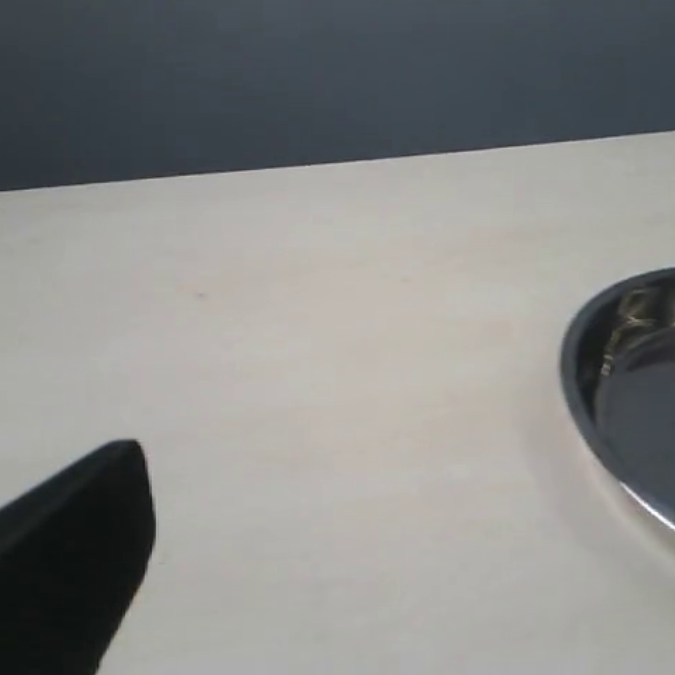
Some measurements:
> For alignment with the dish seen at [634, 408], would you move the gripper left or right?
right
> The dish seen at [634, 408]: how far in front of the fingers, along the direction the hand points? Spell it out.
twenty-three centimetres
